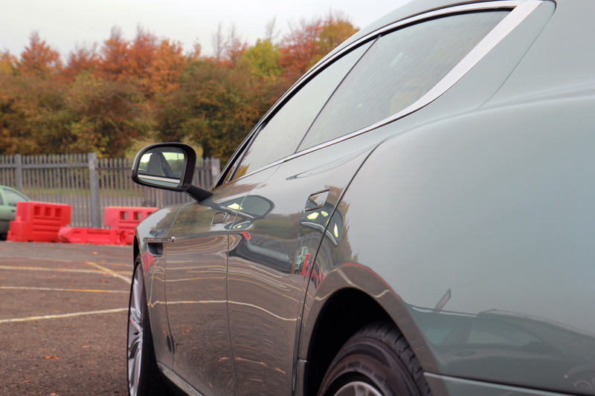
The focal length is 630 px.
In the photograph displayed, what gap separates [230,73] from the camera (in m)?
47.3

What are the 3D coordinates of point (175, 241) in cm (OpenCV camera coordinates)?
(-57, 21, 300)

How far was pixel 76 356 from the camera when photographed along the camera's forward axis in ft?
15.6

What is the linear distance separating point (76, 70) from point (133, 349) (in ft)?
244

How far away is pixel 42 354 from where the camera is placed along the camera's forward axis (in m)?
4.79

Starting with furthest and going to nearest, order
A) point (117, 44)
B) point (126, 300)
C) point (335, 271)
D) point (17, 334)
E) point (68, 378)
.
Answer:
point (117, 44)
point (126, 300)
point (17, 334)
point (68, 378)
point (335, 271)

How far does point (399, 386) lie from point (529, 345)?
0.32m

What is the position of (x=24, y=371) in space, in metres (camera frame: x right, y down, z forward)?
(-1.85, 1.18, 4.30)

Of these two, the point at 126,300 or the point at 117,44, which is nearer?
the point at 126,300

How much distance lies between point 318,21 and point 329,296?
227 ft

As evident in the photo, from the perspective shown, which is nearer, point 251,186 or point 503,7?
point 503,7

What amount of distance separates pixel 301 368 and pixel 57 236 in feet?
49.4

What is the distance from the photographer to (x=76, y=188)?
1867 centimetres

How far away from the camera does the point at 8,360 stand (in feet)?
15.0

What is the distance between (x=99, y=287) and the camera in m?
8.43

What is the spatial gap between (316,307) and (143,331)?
2094 millimetres

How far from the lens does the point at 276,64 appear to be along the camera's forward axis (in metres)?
70.9

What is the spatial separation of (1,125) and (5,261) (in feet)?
134

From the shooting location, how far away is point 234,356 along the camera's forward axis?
7.12ft

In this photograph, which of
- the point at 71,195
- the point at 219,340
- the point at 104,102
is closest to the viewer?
the point at 219,340

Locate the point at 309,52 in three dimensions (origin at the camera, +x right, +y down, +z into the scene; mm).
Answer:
(1254, -14900, 64812)

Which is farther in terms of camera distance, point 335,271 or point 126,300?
point 126,300

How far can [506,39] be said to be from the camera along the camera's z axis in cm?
155
